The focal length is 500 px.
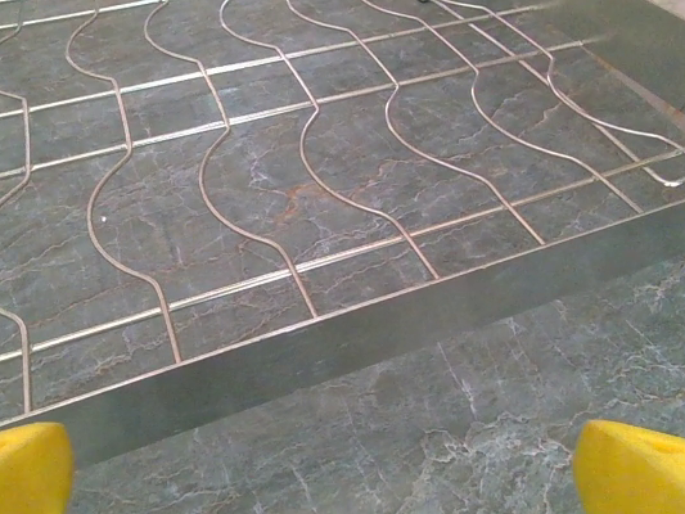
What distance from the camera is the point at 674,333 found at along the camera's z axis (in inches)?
7.47

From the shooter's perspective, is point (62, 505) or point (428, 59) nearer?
point (62, 505)

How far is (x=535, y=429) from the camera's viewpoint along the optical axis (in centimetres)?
16.4

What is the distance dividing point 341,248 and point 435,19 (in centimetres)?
20.9

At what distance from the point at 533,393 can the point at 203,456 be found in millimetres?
111

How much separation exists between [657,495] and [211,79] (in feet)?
0.938

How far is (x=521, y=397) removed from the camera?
0.172 meters

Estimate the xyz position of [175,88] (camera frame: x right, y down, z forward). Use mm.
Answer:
(-97, -98, 287)

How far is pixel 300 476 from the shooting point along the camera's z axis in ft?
0.501

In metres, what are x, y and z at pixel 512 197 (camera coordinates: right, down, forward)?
(0.077, -0.027, 0.231)

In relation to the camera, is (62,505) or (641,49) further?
(641,49)

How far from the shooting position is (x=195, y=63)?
0.299 meters

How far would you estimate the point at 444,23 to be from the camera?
334mm

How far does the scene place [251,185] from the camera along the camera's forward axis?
0.237m

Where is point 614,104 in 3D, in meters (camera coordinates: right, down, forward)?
(0.150, -0.084, 0.282)

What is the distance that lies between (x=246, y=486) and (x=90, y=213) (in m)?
0.142

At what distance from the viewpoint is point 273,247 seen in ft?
0.691

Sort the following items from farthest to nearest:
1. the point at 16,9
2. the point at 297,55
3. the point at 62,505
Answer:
the point at 16,9 → the point at 297,55 → the point at 62,505

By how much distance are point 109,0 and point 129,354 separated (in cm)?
30.2

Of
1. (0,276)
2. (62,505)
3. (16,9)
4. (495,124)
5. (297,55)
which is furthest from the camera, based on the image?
(16,9)

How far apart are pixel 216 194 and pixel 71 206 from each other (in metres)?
0.067

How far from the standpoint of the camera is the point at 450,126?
268mm

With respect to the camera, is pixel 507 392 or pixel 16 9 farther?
pixel 16 9
